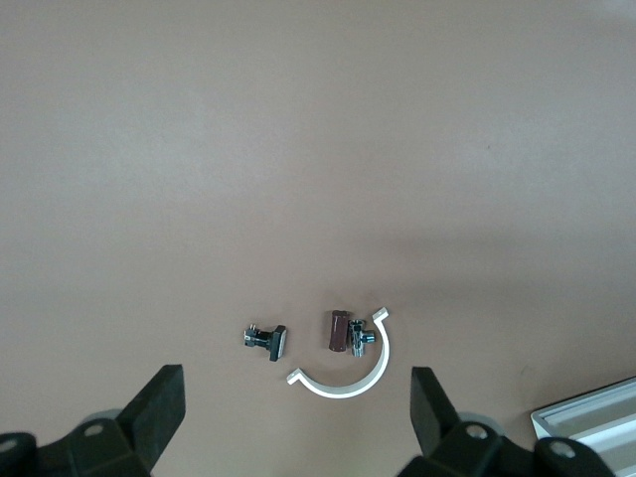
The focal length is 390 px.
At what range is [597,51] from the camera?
23.29 inches

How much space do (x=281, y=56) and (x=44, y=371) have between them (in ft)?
2.080

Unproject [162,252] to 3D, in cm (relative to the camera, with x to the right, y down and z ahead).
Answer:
(-25.2, 1.6, 61.0)

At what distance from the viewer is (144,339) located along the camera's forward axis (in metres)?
0.627

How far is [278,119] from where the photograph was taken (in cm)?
58.9

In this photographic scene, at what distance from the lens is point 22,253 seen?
0.602 meters

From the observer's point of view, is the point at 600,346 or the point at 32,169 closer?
the point at 32,169

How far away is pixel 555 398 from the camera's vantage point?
0.668 meters

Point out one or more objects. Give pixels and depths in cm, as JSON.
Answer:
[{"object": "white curved clip", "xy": [346, 392], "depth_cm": 63.5}]

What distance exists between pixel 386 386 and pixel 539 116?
0.502 m

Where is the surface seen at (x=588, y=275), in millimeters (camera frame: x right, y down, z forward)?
(448, 55, 639)

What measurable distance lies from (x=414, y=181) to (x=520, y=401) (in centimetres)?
42.9

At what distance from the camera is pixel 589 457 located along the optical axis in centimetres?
9.5

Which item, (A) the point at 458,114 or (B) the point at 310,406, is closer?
(A) the point at 458,114

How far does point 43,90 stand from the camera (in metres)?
0.571

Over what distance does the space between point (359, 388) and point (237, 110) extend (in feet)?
1.579

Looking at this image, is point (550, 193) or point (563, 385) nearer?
point (550, 193)

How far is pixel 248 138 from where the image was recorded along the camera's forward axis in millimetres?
591
